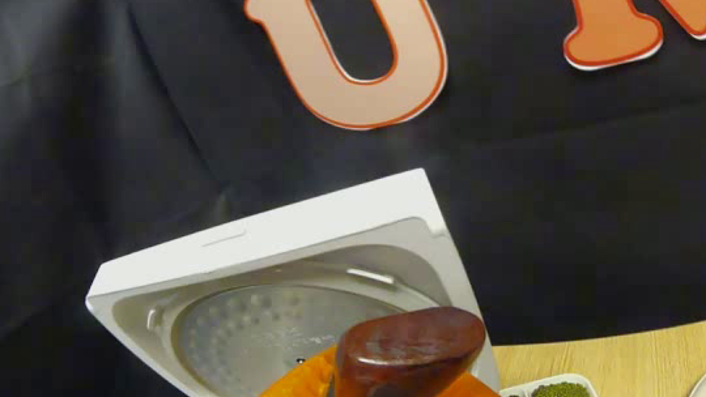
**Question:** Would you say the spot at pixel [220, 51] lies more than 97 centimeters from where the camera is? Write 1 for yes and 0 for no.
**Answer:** 0

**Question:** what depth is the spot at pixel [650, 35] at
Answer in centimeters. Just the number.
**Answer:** 35.8

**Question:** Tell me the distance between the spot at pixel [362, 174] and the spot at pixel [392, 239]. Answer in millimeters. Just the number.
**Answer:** 495

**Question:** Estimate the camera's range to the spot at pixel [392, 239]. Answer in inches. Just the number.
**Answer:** 6.8

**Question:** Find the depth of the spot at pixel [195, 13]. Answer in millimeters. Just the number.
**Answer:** 671

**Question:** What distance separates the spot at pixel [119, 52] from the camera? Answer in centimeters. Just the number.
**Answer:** 76.7

